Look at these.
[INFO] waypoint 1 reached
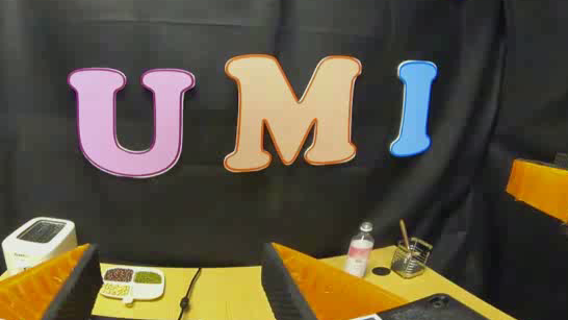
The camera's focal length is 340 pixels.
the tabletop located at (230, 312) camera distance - 633 mm.
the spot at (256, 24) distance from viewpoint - 719 mm.
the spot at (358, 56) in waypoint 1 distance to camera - 816 mm.
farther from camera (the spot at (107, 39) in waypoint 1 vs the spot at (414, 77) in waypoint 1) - The spot at (414, 77) in waypoint 1.
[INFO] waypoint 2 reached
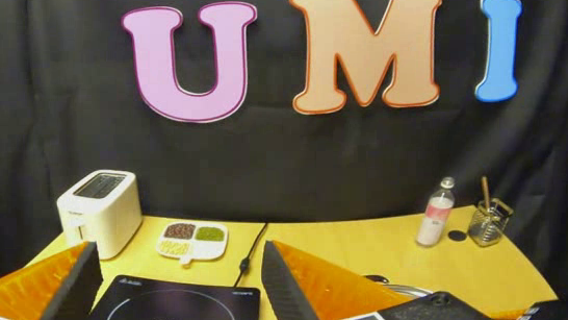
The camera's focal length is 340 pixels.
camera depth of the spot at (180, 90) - 667 mm.
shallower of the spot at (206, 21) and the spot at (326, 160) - The spot at (206, 21).
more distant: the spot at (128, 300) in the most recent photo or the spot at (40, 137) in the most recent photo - The spot at (40, 137) in the most recent photo.
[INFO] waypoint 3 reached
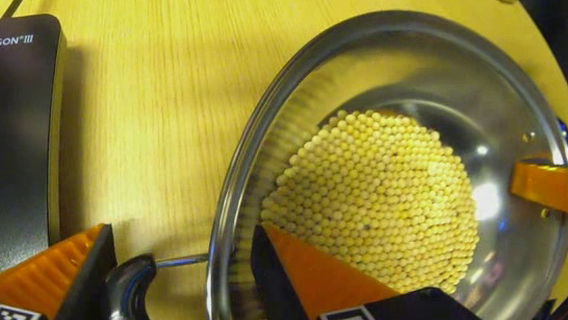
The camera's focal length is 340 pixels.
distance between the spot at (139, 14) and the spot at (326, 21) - 139 mm.
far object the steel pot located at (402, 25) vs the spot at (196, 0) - The spot at (196, 0).
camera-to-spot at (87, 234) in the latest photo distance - 124 mm.
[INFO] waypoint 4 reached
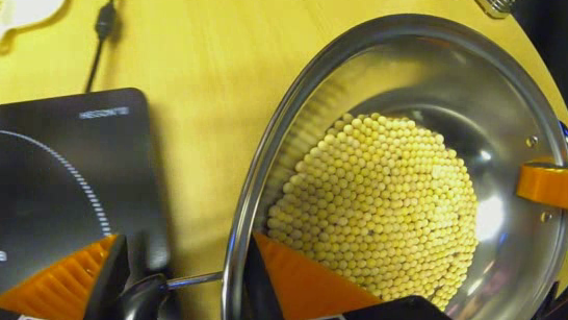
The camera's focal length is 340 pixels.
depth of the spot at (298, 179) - 186 mm.
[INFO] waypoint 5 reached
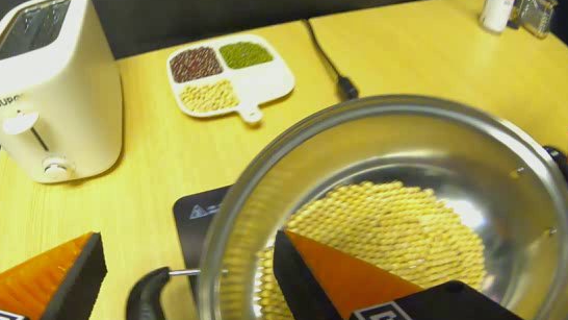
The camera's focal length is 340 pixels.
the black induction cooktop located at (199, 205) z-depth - 265 mm.
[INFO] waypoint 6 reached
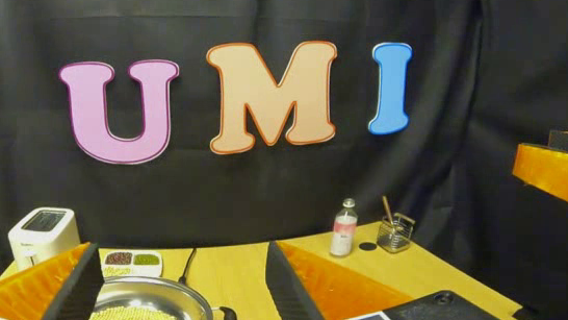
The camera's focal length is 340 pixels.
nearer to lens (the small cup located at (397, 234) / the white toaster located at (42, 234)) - The white toaster.
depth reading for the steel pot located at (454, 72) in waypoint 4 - 188 mm.
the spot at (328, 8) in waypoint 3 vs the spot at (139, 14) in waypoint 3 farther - The spot at (328, 8) in waypoint 3.
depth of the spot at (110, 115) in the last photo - 714 mm.
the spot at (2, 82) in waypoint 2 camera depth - 542 mm.
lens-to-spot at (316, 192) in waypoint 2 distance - 785 mm.
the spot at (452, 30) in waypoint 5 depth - 529 mm.
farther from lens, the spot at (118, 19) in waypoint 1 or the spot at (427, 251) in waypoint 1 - The spot at (427, 251) in waypoint 1.
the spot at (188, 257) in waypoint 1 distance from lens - 794 mm.
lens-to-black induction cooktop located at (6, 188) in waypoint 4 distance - 143 mm.
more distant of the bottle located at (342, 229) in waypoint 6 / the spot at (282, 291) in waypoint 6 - The bottle located at (342, 229) in waypoint 6.
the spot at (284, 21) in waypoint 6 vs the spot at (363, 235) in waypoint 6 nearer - The spot at (284, 21) in waypoint 6.
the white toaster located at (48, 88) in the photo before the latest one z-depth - 188 mm.
